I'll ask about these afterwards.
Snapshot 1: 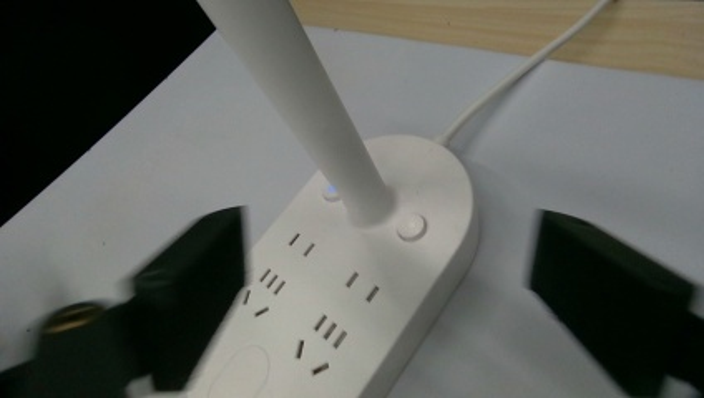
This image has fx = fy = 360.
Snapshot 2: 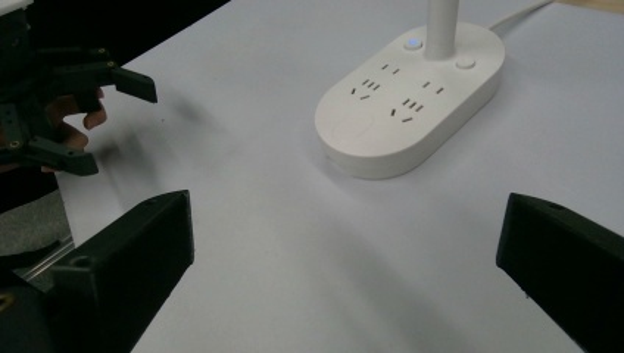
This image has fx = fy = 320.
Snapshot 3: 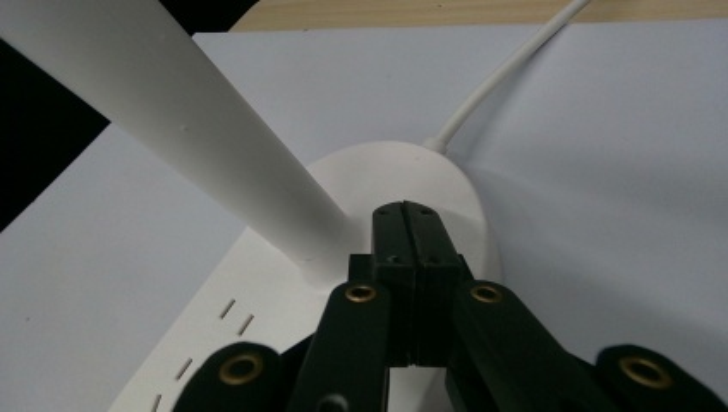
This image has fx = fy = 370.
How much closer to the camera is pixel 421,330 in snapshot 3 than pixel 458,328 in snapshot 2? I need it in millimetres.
105
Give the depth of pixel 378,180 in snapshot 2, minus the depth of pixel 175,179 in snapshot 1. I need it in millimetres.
-74
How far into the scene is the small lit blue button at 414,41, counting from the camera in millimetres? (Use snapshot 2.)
285
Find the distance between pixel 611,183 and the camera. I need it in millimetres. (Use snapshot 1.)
180
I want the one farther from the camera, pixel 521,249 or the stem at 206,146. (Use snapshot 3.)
pixel 521,249
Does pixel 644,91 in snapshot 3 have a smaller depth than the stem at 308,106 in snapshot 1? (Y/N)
N.
